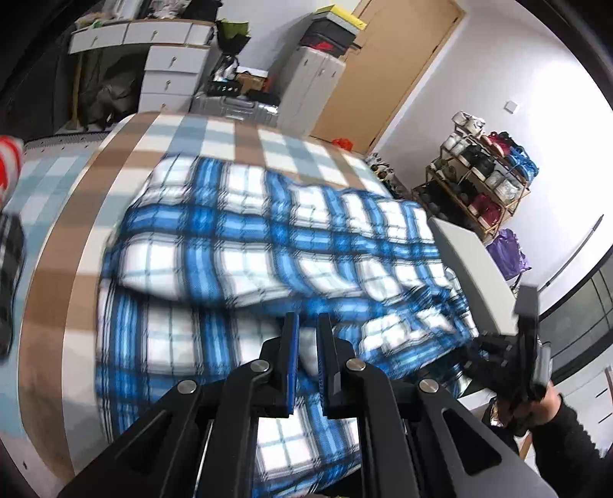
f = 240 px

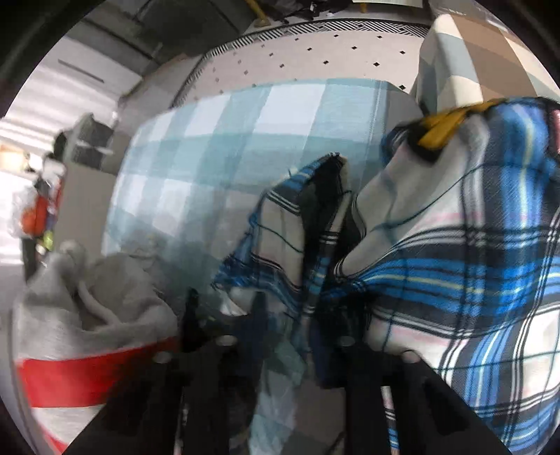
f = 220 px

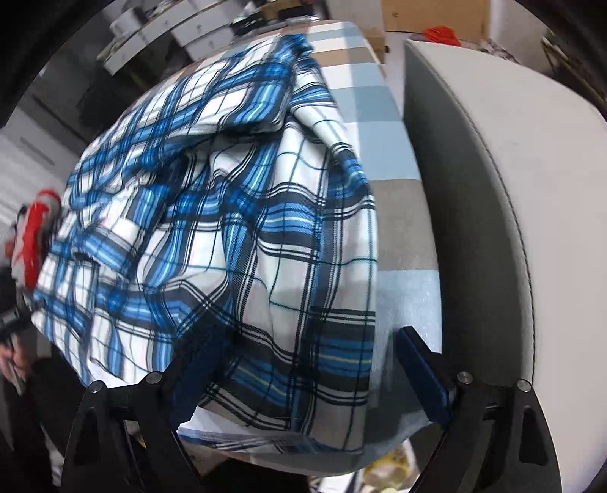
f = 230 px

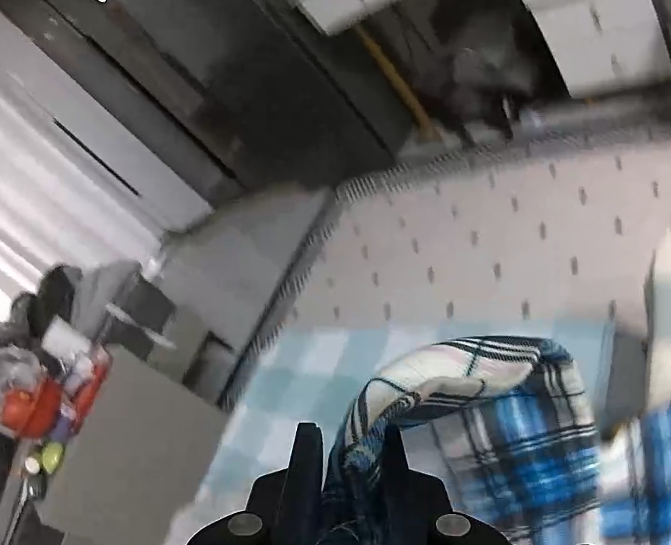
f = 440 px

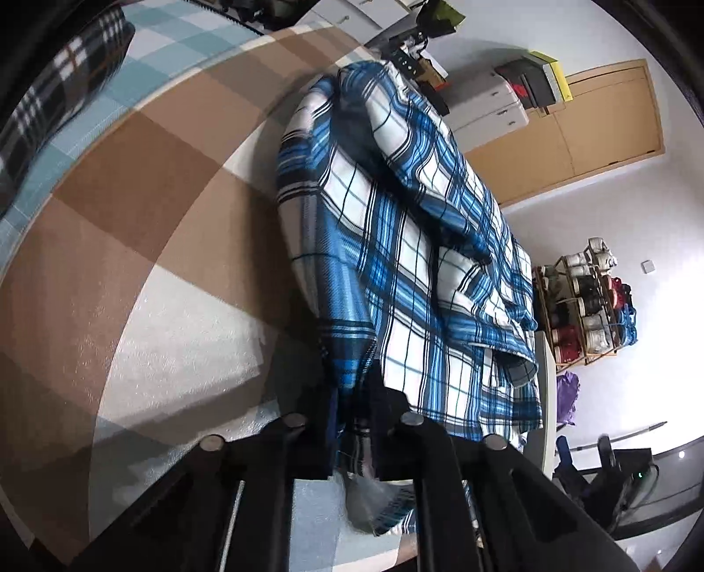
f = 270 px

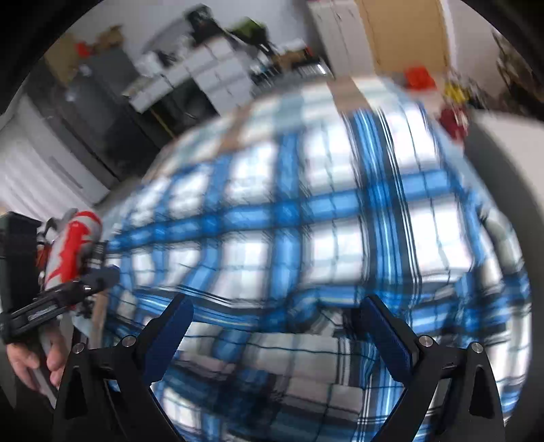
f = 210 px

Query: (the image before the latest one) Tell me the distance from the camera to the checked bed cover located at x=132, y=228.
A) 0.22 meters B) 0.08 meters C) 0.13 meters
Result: B
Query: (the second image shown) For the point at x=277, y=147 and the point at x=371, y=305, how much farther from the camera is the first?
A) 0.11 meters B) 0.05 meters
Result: A
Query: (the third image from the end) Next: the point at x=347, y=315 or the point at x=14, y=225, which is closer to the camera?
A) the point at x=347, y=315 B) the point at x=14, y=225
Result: A
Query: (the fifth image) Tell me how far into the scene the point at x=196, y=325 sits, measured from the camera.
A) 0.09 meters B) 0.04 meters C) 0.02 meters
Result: A
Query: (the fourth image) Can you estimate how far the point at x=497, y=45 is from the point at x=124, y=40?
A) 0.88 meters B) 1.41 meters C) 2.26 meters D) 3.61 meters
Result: B
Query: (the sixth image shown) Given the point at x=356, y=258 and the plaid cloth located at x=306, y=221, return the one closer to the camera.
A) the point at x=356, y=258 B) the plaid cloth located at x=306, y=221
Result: A
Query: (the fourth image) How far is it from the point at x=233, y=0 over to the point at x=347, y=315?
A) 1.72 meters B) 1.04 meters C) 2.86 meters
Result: B
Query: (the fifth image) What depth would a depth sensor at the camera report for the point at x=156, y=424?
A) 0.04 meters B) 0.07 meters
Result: B
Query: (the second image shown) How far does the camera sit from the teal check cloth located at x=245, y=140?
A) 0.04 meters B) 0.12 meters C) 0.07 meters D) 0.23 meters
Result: D
